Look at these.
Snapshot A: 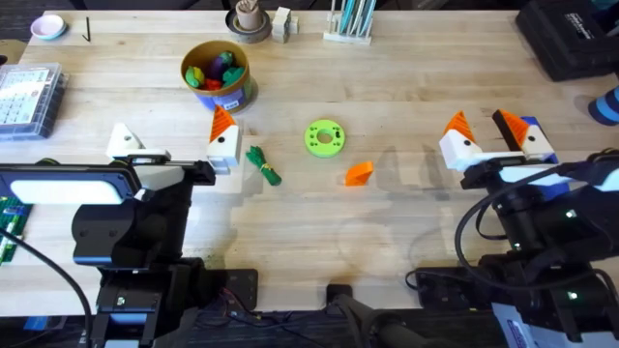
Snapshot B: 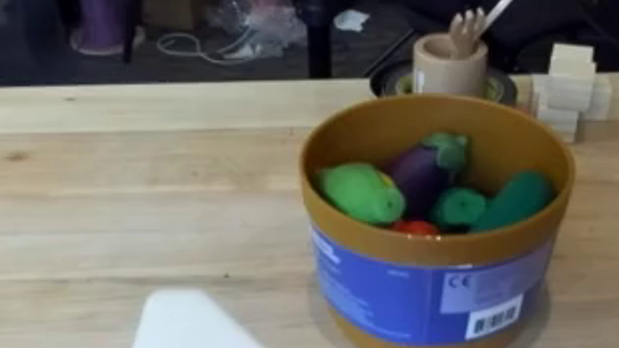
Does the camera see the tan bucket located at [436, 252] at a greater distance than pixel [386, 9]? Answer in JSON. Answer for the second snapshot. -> {"result": false}
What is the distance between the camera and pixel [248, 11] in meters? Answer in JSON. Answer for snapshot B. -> {"result_m": 2.89}
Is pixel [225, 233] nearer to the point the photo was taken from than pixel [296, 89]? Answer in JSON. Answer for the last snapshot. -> {"result": true}
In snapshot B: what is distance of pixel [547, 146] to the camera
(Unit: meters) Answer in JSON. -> {"result_m": 0.39}
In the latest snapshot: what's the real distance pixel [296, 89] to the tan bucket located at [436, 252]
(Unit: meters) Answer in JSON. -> {"result_m": 0.37}
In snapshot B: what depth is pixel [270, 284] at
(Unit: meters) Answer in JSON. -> {"result_m": 0.44}
